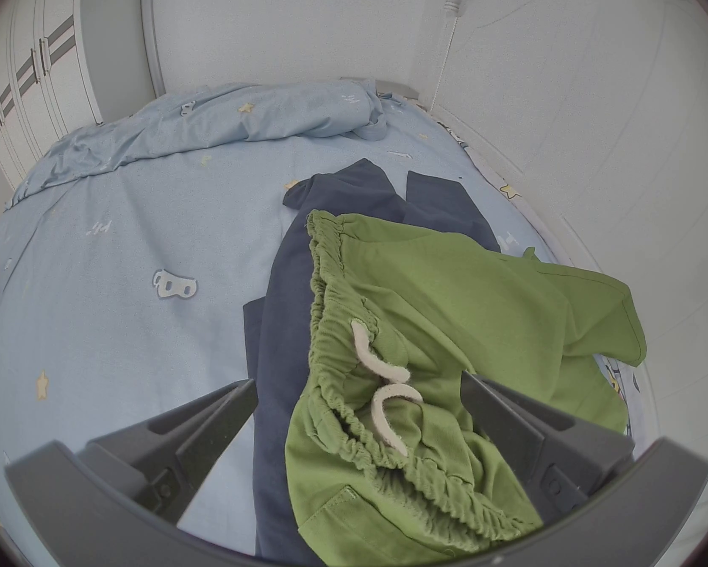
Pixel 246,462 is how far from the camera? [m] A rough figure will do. around 0.12 m
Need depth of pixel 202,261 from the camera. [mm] around 205 mm
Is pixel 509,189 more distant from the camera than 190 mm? yep
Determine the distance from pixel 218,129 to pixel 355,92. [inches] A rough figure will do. around 13 in
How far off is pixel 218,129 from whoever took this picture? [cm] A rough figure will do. around 34 cm
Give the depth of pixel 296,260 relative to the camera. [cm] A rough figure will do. around 21 cm
